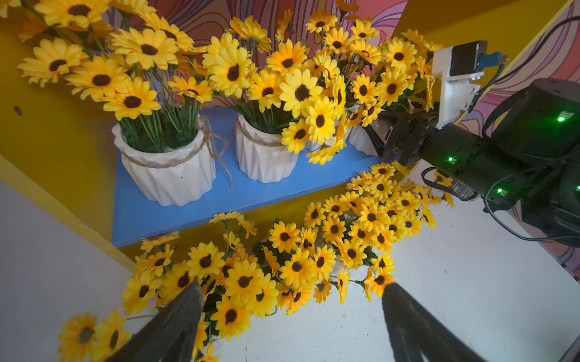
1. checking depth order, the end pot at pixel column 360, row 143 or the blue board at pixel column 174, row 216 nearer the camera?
The blue board is in front.
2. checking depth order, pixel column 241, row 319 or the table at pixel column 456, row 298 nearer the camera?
Pixel column 241, row 319 is in front.
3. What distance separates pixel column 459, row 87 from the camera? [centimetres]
It's about 24.4 centimetres away.
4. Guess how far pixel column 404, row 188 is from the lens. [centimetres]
Pixel column 404, row 188 sits about 34.3 centimetres away.
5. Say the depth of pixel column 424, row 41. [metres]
0.265 metres from the camera.
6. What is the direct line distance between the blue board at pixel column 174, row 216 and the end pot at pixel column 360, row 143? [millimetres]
Approximately 306 millimetres.
